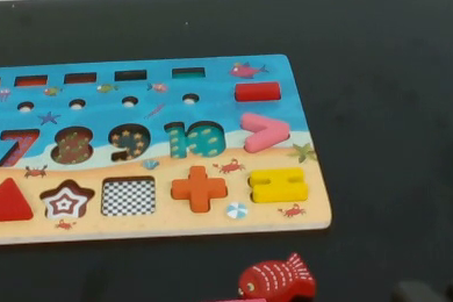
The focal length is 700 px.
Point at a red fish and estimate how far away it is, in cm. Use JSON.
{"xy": [277, 281], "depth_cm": 38.9}
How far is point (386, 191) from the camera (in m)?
0.463
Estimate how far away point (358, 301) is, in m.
0.396
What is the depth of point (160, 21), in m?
0.631
